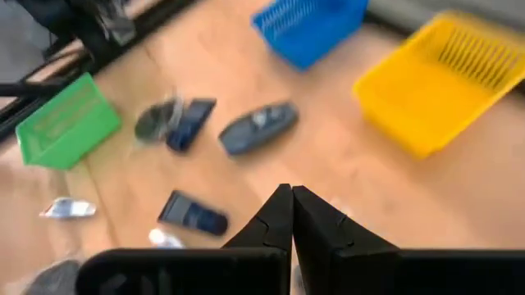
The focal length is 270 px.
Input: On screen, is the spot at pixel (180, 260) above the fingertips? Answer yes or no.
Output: No.
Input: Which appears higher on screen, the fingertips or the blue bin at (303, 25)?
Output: The blue bin at (303, 25).
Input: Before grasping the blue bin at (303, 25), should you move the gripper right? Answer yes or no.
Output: Yes.
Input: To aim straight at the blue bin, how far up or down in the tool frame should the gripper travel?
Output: Up: 9.5 cm.
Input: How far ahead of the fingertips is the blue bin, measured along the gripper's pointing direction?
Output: Around 39.8 cm.
